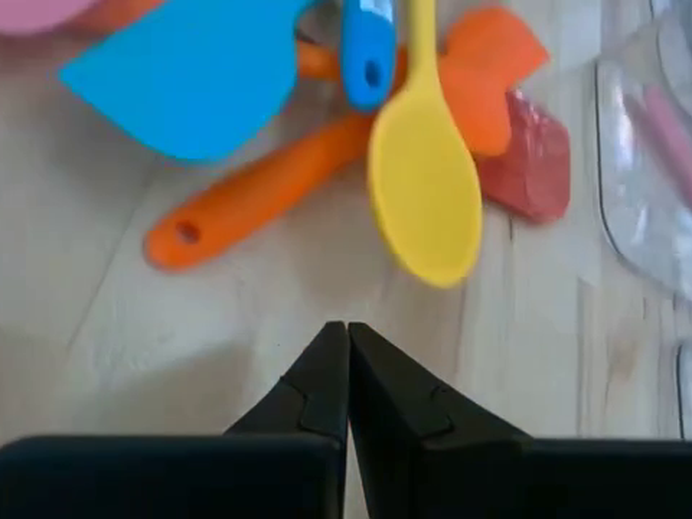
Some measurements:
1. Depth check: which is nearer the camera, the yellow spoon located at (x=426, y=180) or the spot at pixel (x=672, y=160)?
It's the yellow spoon located at (x=426, y=180).
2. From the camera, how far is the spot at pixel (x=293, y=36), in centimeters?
Around 13.9 cm.
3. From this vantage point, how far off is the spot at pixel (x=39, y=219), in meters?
About 0.106 m from the camera.
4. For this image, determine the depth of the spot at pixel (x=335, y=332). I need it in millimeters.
The depth is 98 mm.
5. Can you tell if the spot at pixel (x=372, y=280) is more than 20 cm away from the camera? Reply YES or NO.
NO
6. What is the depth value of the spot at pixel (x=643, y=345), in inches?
10.4 in.
